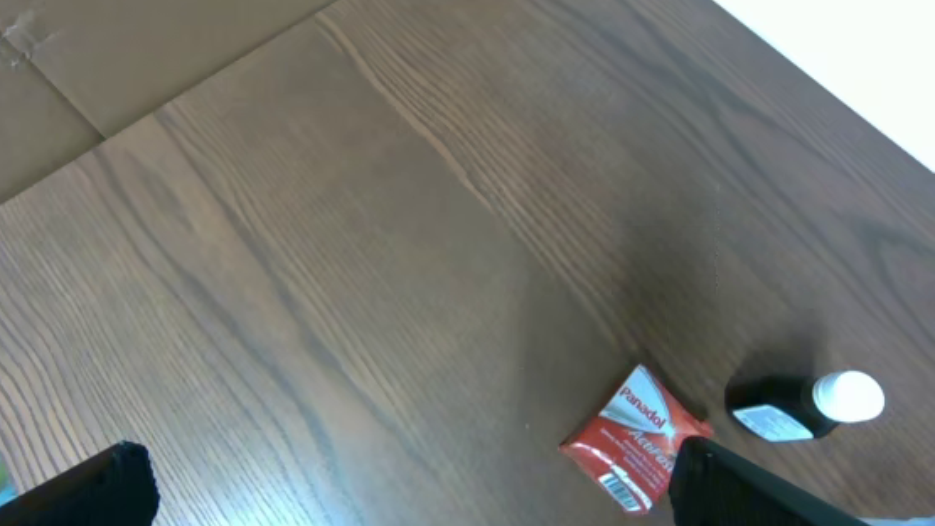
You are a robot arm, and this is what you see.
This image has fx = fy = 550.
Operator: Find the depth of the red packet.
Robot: 15.5 in
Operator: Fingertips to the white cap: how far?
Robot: 14.4 in
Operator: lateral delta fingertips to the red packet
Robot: 6.4 in to the right
